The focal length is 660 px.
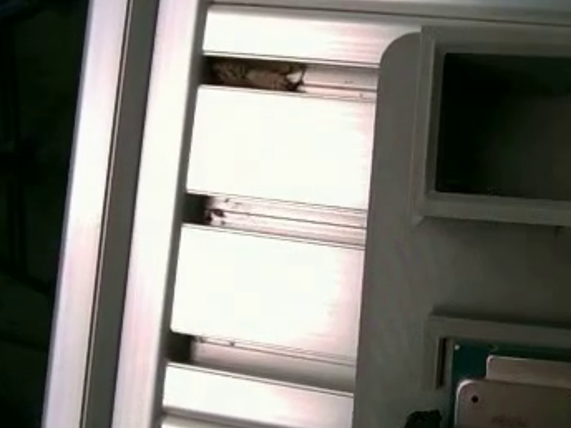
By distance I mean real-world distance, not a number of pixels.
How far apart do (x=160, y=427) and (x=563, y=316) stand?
0.375 feet

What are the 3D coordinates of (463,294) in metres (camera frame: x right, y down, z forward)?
(0.044, 0.020, 0.158)

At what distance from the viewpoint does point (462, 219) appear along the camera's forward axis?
15.9 centimetres

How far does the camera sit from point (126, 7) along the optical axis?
18.9 centimetres

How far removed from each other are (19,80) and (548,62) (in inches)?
47.64

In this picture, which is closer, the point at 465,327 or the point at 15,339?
the point at 465,327

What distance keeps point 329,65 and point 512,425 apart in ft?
0.339

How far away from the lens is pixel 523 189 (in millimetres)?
155

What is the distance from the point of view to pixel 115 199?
0.630 feet

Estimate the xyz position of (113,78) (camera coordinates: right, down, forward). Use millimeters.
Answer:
(-48, -38, 190)

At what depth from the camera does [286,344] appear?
18.0cm

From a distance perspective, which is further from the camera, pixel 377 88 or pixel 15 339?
pixel 15 339

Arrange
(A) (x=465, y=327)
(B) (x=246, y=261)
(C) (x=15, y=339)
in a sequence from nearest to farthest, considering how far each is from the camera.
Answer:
1. (A) (x=465, y=327)
2. (B) (x=246, y=261)
3. (C) (x=15, y=339)

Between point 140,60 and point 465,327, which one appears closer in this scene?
point 465,327

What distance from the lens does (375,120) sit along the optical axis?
168mm

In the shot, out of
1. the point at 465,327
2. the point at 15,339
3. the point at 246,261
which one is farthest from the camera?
the point at 15,339

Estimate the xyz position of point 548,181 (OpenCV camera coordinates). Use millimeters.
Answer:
(64, -8, 154)

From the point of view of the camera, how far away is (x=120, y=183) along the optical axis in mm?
192

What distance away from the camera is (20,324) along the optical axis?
3.918ft

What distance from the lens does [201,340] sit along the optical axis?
19.1 cm

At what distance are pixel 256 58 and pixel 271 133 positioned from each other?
2.1cm

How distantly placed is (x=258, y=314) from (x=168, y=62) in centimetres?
7.5
